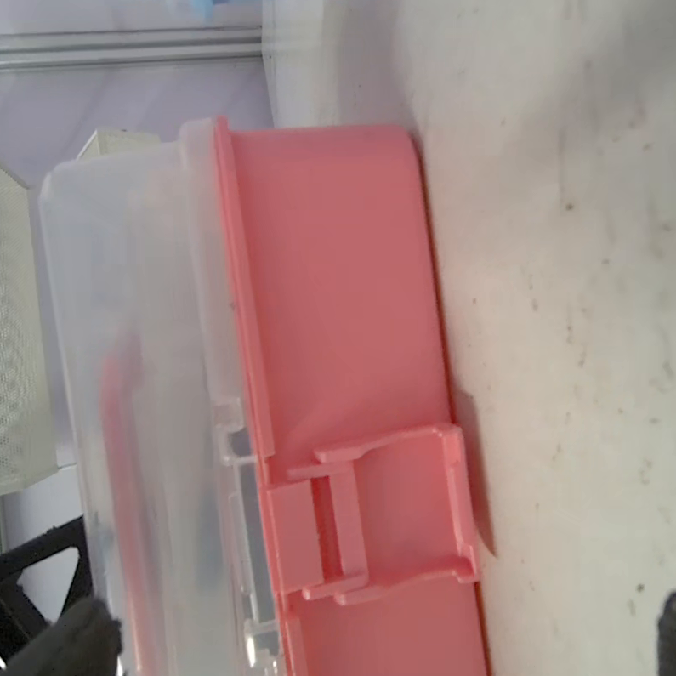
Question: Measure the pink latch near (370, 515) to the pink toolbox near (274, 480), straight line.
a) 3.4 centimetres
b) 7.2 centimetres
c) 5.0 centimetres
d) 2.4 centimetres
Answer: a

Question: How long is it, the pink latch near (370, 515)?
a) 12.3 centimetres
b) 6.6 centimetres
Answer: b

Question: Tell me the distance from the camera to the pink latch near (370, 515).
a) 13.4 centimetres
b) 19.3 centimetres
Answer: b

